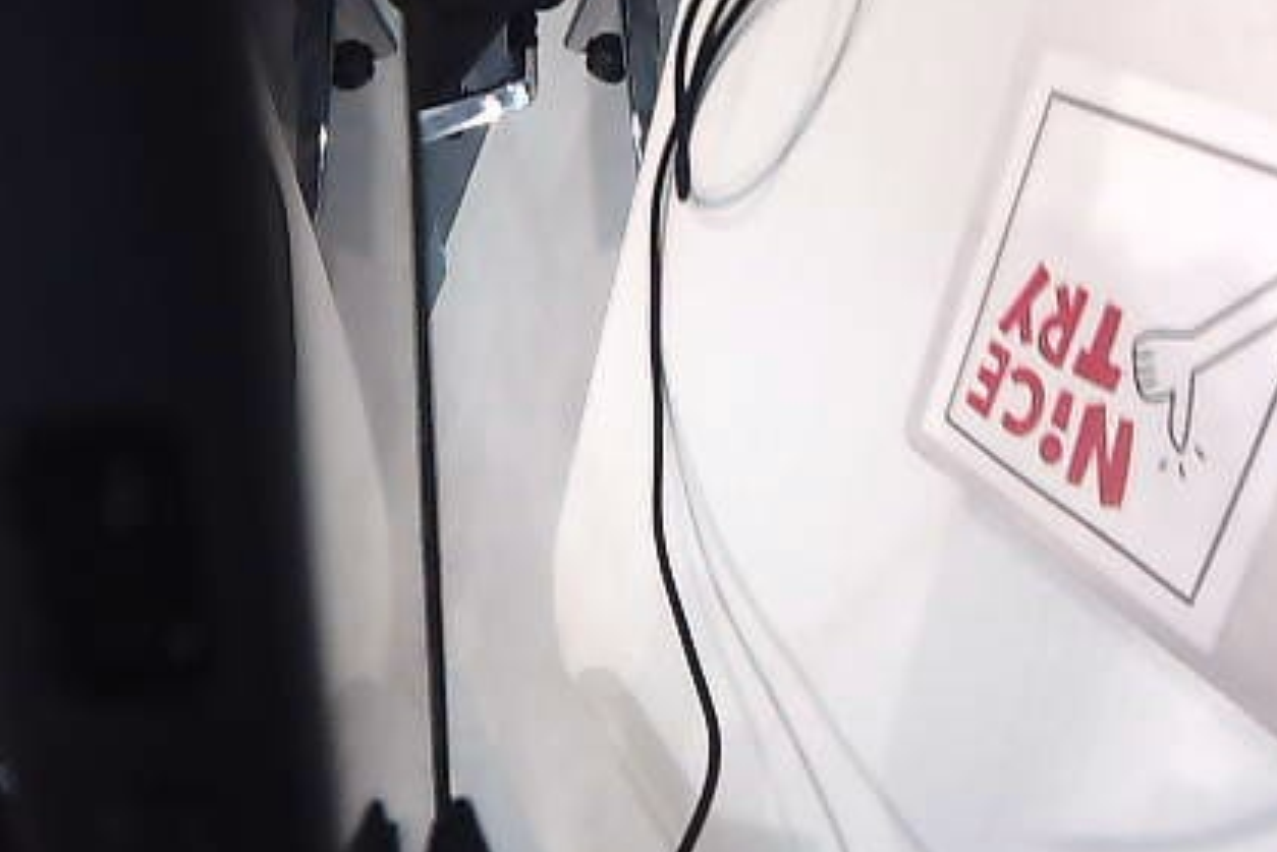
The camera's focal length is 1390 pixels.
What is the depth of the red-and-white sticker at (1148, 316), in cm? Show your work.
Real size ≈ 9.1 cm
Opposite edges: (1063, 546), (1226, 108)
Size in the image = √((1226 - 1063)² + (546 - 108)²) = 467 px
Distance = focal length × real size / size in the image = 1390 × 9.1 / 467 = 27.1 cm
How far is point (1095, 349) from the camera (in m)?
0.277
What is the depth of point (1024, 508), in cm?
29.3
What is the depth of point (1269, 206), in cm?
24.1
